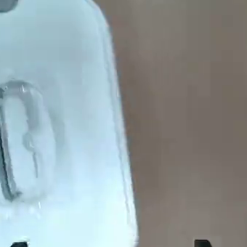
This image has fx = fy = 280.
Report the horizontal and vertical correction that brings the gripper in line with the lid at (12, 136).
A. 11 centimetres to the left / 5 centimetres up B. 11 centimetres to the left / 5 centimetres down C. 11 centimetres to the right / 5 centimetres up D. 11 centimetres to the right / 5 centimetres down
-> A.
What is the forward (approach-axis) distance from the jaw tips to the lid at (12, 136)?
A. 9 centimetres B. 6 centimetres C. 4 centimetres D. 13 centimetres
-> D.
